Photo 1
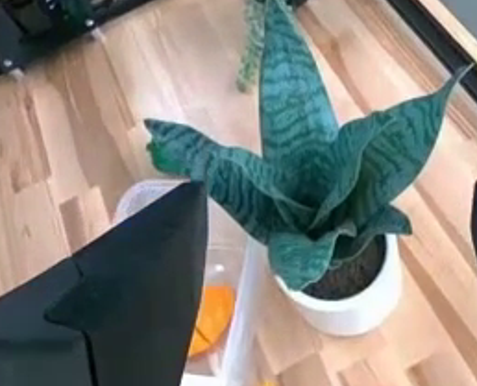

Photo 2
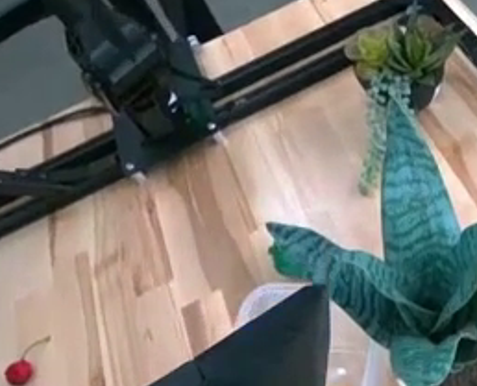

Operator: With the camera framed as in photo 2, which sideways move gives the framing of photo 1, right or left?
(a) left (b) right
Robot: b
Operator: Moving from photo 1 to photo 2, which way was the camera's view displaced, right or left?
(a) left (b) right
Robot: a
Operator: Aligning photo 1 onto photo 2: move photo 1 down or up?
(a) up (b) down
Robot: b
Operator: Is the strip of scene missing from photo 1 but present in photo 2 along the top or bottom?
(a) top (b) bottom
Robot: a
